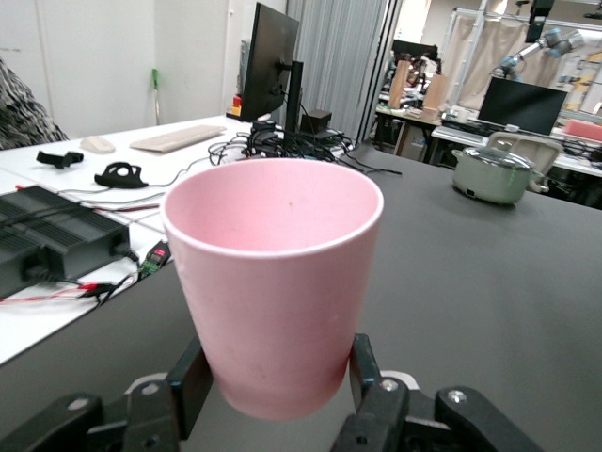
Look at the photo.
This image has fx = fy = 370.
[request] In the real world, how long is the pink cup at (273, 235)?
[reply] 3.8 inches.
